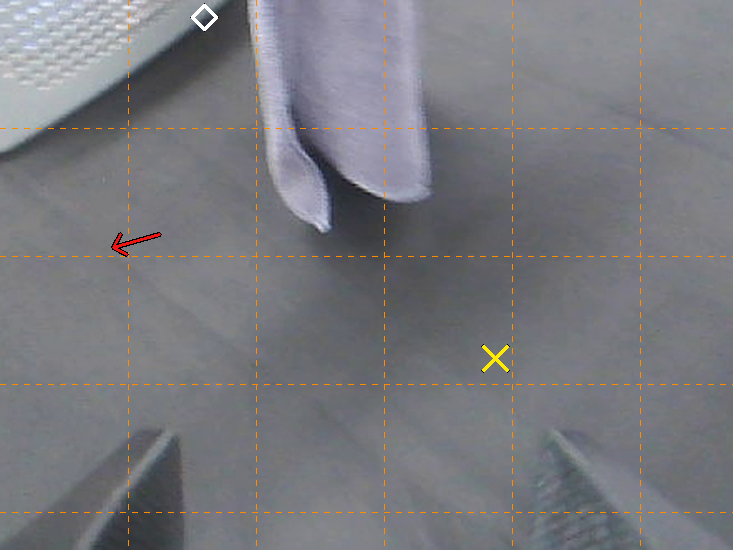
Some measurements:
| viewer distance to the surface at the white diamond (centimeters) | 50 |
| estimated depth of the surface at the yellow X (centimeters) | 37 |
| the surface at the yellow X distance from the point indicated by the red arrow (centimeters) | 16 |
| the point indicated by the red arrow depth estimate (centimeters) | 40 |
